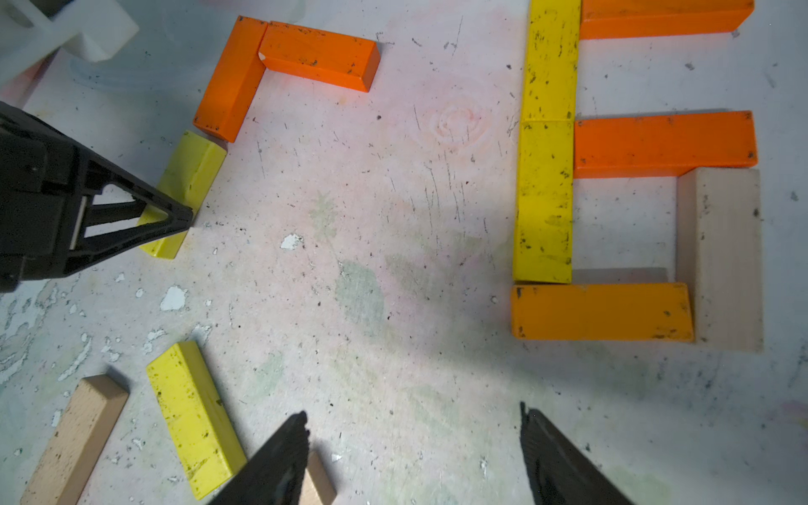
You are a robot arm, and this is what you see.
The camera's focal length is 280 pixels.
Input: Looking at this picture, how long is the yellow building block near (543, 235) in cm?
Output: around 9.0cm
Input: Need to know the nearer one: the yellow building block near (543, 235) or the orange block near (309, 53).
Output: the yellow building block
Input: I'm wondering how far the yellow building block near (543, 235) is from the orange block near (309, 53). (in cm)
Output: around 20.2cm
